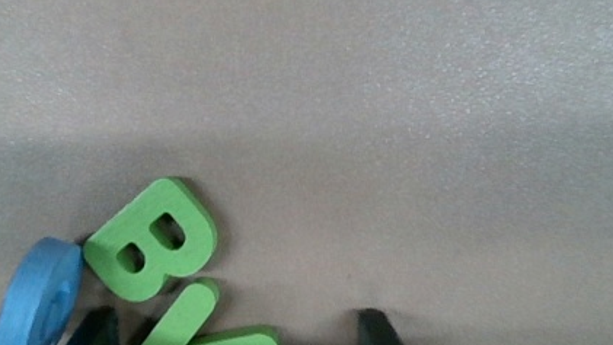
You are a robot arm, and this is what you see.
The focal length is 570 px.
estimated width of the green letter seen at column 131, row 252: 2.2cm
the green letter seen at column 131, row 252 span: 3.2cm
